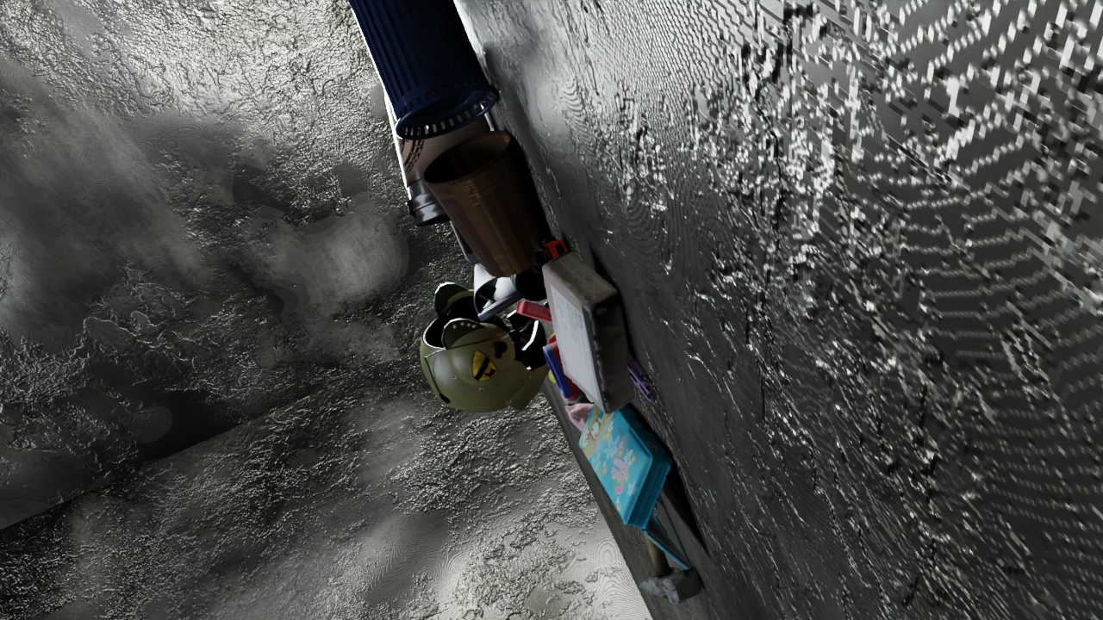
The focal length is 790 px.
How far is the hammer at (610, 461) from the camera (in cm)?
130.5
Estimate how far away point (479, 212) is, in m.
1.031
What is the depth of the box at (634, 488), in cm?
101.8
